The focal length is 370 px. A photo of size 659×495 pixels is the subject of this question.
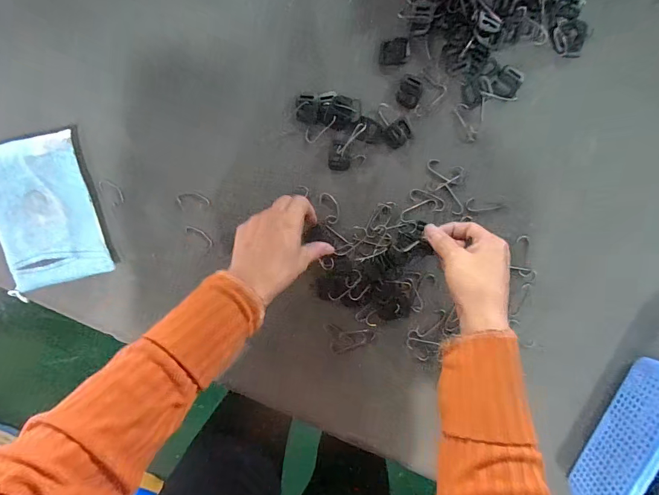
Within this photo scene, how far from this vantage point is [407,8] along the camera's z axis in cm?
38.9

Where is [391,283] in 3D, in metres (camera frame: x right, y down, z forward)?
(0.072, 0.042, 0.431)

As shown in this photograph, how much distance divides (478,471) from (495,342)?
0.303 feet

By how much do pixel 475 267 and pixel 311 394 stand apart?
273mm

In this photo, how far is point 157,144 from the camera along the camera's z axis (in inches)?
16.87

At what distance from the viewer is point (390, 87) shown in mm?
406

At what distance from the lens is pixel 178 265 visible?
1.446 feet

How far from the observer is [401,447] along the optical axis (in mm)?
446

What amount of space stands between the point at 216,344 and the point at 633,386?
466mm

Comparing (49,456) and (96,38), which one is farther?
(96,38)

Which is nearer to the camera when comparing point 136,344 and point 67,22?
point 136,344

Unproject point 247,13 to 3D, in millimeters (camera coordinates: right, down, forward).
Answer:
(-89, -255, 401)

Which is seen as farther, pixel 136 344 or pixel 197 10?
pixel 197 10

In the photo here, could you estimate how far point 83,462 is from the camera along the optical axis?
230mm

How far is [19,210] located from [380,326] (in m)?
0.436

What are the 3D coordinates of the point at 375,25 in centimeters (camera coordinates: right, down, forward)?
(5.0, -23.9, 39.5)

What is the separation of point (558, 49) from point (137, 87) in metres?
0.462

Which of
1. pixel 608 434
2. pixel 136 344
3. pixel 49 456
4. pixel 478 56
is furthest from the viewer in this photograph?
pixel 608 434

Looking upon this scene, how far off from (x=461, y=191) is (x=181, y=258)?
0.338 meters

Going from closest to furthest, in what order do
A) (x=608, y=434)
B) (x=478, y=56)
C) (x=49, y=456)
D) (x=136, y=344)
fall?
(x=49, y=456)
(x=136, y=344)
(x=478, y=56)
(x=608, y=434)

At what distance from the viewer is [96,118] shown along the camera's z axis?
428 millimetres

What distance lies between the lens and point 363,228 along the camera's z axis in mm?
427

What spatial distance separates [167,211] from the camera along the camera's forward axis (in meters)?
0.436
